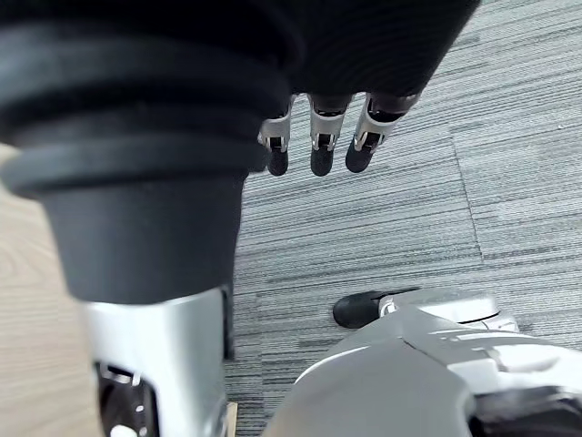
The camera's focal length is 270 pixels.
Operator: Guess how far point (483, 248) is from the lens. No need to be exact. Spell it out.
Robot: Five hundred twenty-nine millimetres.
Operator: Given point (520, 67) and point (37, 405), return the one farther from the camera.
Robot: Point (520, 67).
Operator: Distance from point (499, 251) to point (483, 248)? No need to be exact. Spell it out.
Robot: Twenty-eight millimetres.
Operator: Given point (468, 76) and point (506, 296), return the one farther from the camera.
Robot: Point (468, 76).
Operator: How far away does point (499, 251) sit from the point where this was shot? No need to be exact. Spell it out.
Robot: Five hundred twenty millimetres.
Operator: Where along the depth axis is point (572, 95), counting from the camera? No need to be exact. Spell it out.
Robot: Five hundred fifty millimetres.
